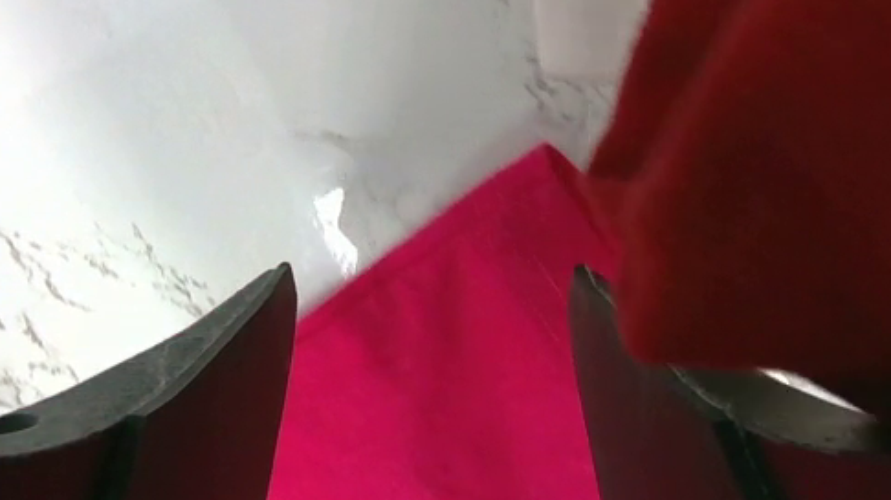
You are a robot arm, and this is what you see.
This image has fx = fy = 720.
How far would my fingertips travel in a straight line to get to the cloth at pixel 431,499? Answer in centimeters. 7 cm.
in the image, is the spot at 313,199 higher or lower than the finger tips Higher.
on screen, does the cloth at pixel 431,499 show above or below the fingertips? Below.
